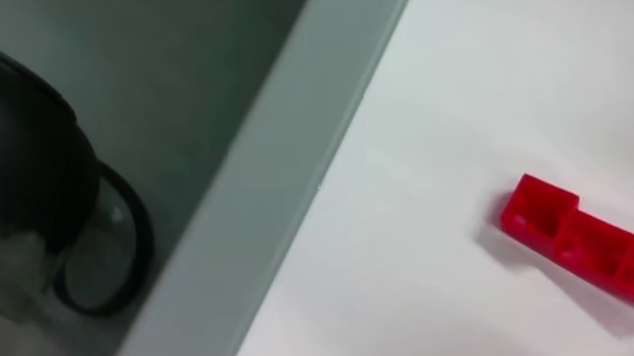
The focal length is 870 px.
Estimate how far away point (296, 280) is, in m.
0.249
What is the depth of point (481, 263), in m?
0.250
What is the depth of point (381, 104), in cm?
26.7
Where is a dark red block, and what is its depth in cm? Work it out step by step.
Position in the image: (610, 257)
Opposite edges: (579, 276), (608, 223)
Size in the image = sqrt((608 - 579)**2 + (276 - 223)**2) = 60 px
Physical size ~ 1.7 cm
Depth = focal length * physical size / size in the image = 870 * 1.7 / 60 = 24.6 cm
